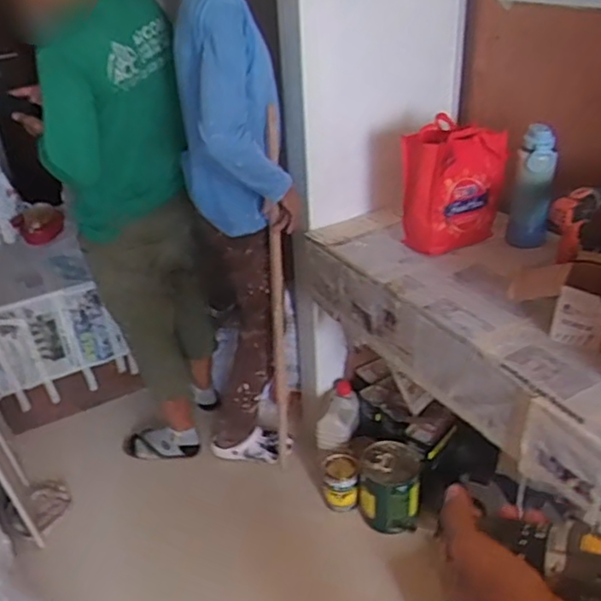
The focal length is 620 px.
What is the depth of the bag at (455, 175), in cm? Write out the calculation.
Opposite edges: (444, 112), (444, 254)
Actual size ≈ 33.0 cm
Size in pixels = 254 − 112 = 142 px
Distance = focal length × actual size ÷ size in pixels = 620 × 33.0 ÷ 142 = 144.1 cm
